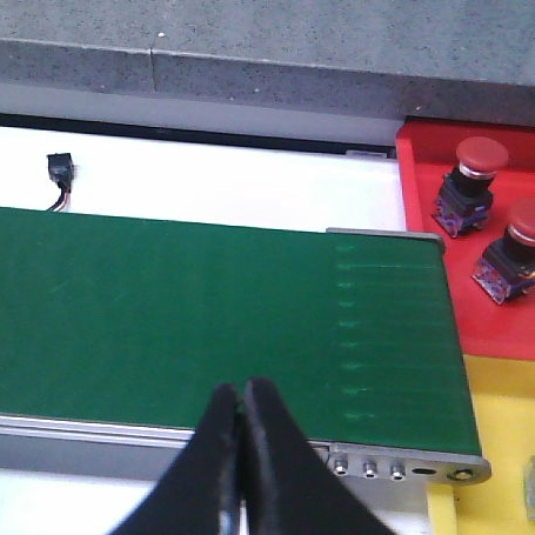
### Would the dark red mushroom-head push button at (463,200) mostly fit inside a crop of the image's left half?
no

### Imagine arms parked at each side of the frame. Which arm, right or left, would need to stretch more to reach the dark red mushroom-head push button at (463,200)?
left

